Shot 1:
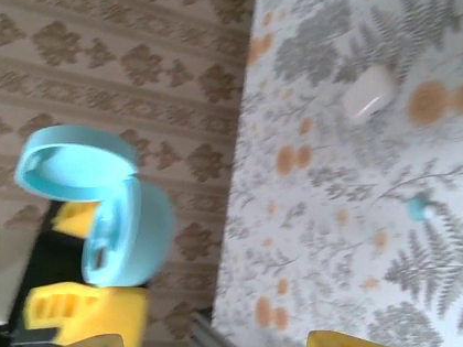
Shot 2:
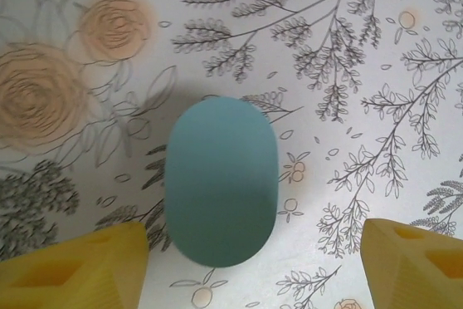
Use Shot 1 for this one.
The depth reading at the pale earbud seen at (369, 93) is 41.7 cm.
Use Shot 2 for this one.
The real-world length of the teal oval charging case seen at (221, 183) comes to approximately 5.9 cm.
